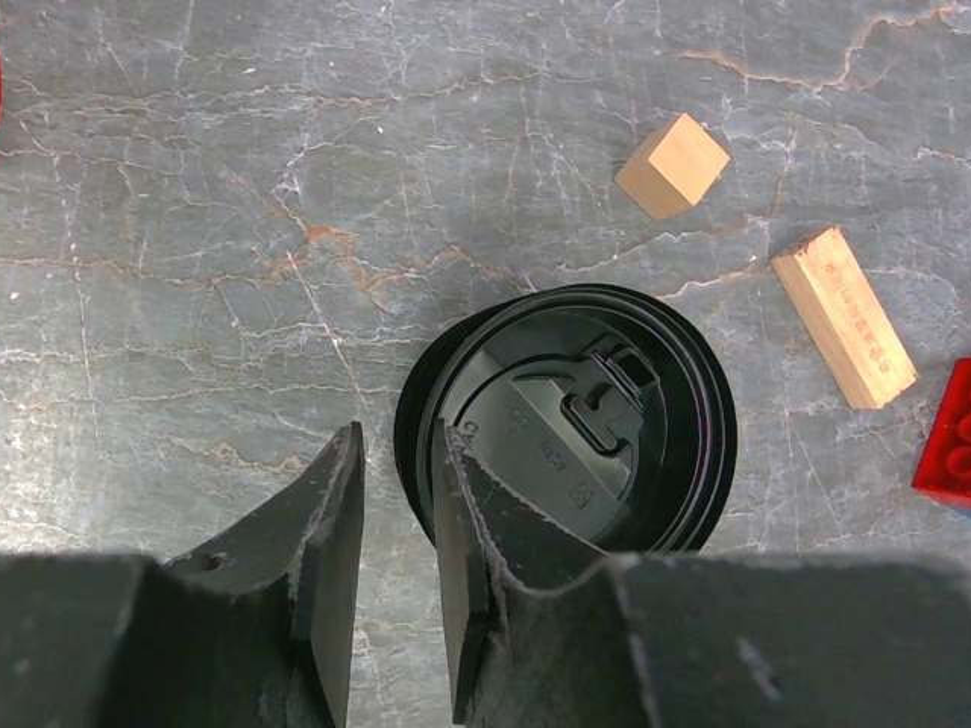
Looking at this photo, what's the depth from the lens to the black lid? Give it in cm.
18.9 cm

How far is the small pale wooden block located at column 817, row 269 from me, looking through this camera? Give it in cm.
26.2 cm

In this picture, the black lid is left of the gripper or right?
right

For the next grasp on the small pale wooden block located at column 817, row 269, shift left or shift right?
right

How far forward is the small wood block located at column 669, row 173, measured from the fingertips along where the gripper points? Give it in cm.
12.4 cm

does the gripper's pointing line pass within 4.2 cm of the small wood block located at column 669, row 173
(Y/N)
N

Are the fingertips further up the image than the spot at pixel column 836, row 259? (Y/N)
N

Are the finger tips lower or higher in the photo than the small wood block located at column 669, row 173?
lower

